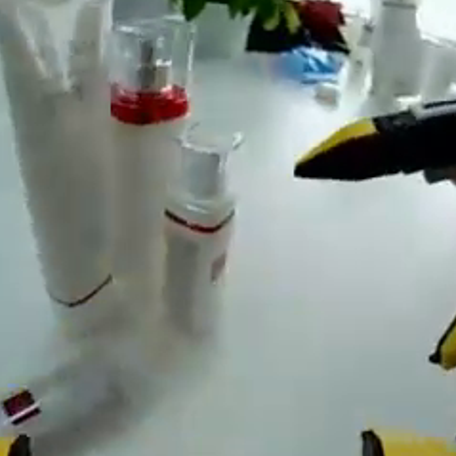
In the real world, how wide is the white bottle at (199,205)? No need to be exact. Say it as you would aloud.
three centimetres
Give me the range from the camera to the white bottle at (199,205). No need to be exact. Say it as you would aloud.
eighteen centimetres
